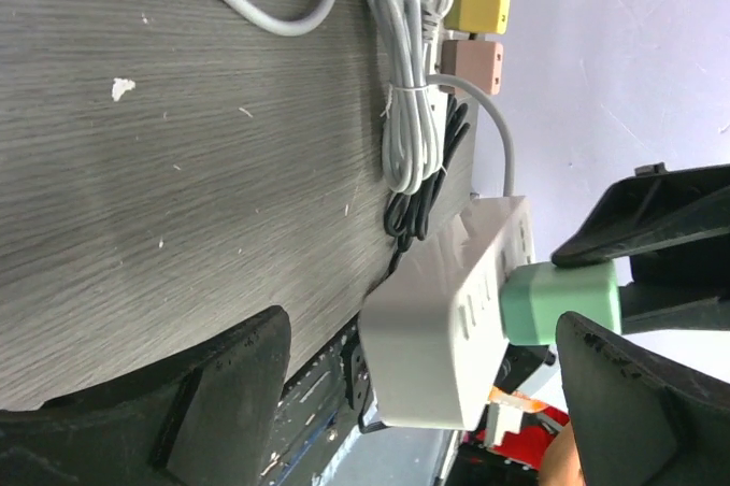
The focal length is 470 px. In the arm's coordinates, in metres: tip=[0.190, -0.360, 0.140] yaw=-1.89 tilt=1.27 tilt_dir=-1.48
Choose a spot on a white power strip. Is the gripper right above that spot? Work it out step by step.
White power strip: at (433, 339)
Going straight down, the gripper lands at: (131, 260)
Offset right in the image ≈ -0.009 m, ignoring height (the point only appears right of the landing spot because of the viewpoint)
Offset up in the image ≈ -0.001 m
Image right, in the arm's axes = (cos(yaw), sin(yaw)) = (cos(-1.89), sin(-1.89)) = (-0.314, -0.949)
Image up, in the arm's axes = (-sin(yaw), cos(yaw)) = (0.949, -0.314)
Move = offset right · image right + offset up · image up = -0.009 · (-0.314, -0.949) + (-0.001) · (0.949, -0.314) = (0.002, 0.009) m
Goal = tip + move = (0.190, -0.360) + (0.002, 0.009) = (0.192, -0.351) m
Length of the move = √(0.002² + 0.009²) = 0.009 m
Lined up (within 0.02 m)? 0.009 < 0.02, so yes
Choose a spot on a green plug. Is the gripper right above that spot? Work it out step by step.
Green plug: at (547, 290)
Going straight down, the gripper lands at: (131, 260)
Offset right in the image ≈ 0.053 m
Offset up in the image ≈ -0.013 m
Image right, in the arm's axes = (cos(yaw), sin(yaw)) = (cos(-1.89), sin(-1.89)) = (-0.314, -0.949)
Image up, in the arm's axes = (-sin(yaw), cos(yaw)) = (0.949, -0.314)
Move = offset right · image right + offset up · image up = 0.053 · (-0.314, -0.949) + (-0.013) · (0.949, -0.314) = (-0.029, -0.046) m
Goal = tip + move = (0.190, -0.360) + (-0.029, -0.046) = (0.161, -0.406) m
Length of the move = √((-0.029)² + (-0.046)²) = 0.054 m
Lined up (within 0.02 m)? 0.054 ≥ 0.02, so no
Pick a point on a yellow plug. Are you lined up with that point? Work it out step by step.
Yellow plug: at (487, 20)
Going straight down, the gripper lands at: (131, 260)
Offset right in the image ≈ 0.273 m
Offset up in the image ≈ 0.085 m
Image right, in the arm's axes = (cos(yaw), sin(yaw)) = (cos(-1.89), sin(-1.89)) = (-0.314, -0.949)
Image up, in the arm's axes = (-sin(yaw), cos(yaw)) = (0.949, -0.314)
Move = offset right · image right + offset up · image up = 0.273 · (-0.314, -0.949) + 0.085 · (0.949, -0.314) = (-0.005, -0.286) m
Goal = tip + move = (0.190, -0.360) + (-0.005, -0.286) = (0.185, -0.646) m
Length of the move = √((-0.005)² + (-0.286)²) = 0.286 m
Lined up (within 0.02 m)? 0.286 ≥ 0.02, so no
